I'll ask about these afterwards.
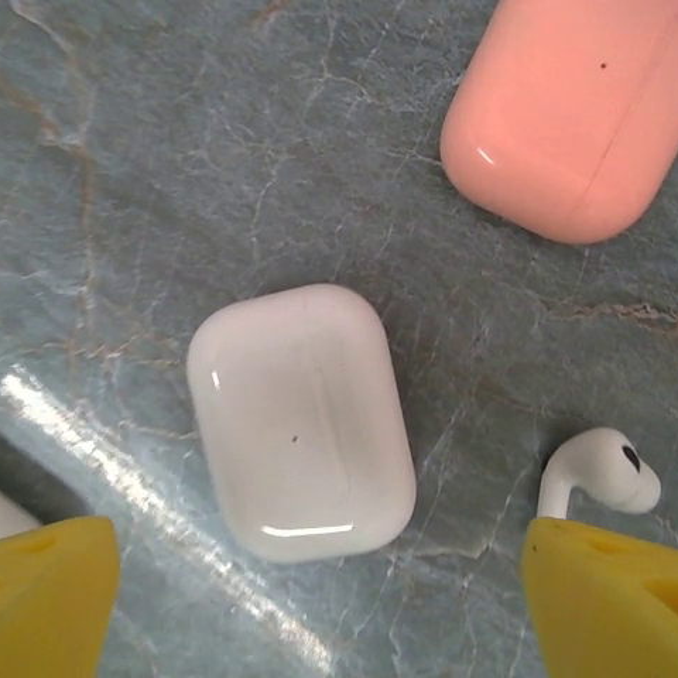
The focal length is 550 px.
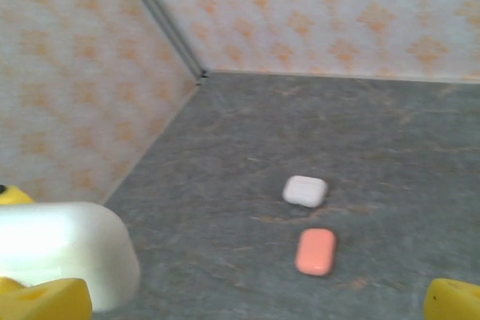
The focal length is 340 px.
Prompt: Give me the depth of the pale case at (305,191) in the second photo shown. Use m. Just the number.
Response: 0.481

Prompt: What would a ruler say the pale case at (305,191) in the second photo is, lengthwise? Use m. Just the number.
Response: 0.063

